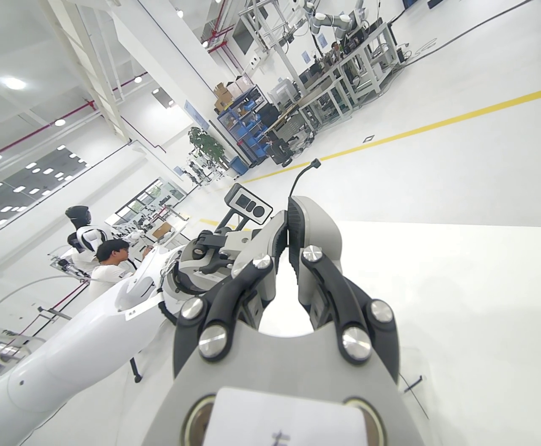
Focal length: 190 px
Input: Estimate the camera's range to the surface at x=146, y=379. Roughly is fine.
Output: 173 centimetres.
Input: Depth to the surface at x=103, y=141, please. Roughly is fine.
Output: 597 centimetres.
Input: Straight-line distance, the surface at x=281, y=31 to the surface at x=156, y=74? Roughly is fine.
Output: 308 centimetres.
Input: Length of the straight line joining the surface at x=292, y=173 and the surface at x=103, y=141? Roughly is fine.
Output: 665 centimetres.
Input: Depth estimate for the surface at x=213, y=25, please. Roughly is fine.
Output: 545 centimetres.
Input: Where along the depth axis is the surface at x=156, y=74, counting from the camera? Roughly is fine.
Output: 445 centimetres.
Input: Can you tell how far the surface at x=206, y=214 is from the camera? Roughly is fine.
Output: 457 centimetres.
